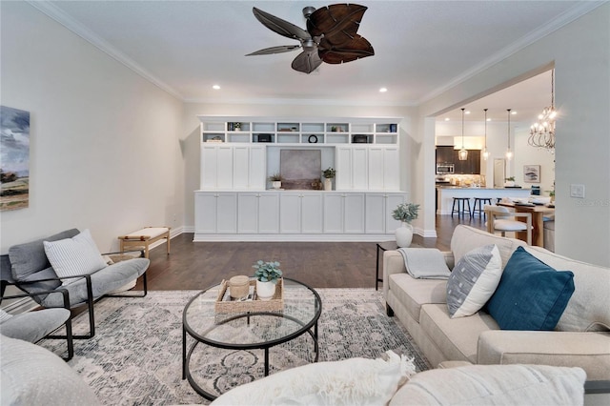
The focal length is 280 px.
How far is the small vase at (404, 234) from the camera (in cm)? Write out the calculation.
Opposite edges: (404, 221), (404, 247)
True span ≈ 26.6 cm
Apparent span = 247 - 221 = 26 px
Distance = focal length * true span / apparent span = 280 * 26.6 / 26 = 286.5 cm
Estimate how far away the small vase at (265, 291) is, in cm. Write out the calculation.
Opposite edges: (255, 287), (276, 287)
True span ≈ 13.9 cm
Apparent span = 276 - 255 = 21 px
Distance = focal length * true span / apparent span = 280 * 13.9 / 21 = 185.3 cm
